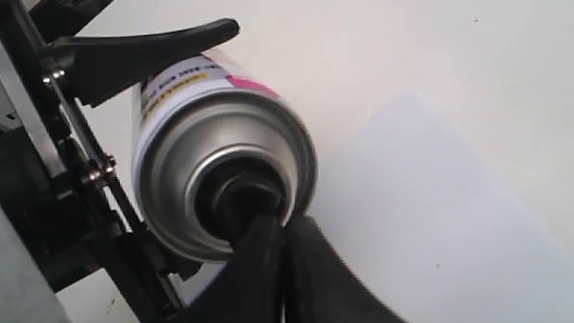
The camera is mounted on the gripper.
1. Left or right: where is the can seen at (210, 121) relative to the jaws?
left
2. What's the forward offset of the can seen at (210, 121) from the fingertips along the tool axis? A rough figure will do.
0.06 m
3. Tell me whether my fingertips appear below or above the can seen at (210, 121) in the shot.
below
